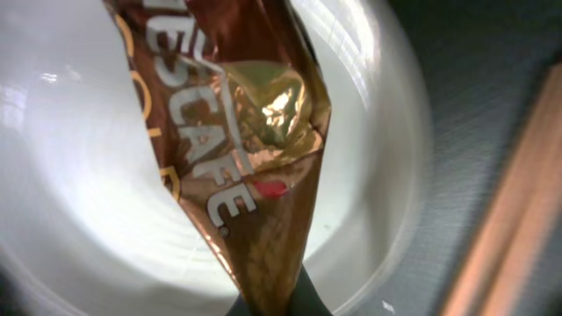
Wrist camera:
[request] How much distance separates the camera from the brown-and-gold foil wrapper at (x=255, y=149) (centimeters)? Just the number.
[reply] 9.2
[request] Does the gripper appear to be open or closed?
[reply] The gripper appears to be closed on the item at the bottom of the view.
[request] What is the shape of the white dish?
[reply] Round
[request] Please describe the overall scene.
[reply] A shiny brown packet with gold areas and pale lettering is held up close to the camera. Behind it is a round white dish on a dark surface, and a blurred brown strip runs along the right side.
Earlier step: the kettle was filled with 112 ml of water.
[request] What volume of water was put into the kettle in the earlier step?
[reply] 112 ml
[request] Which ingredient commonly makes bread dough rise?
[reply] Yeast
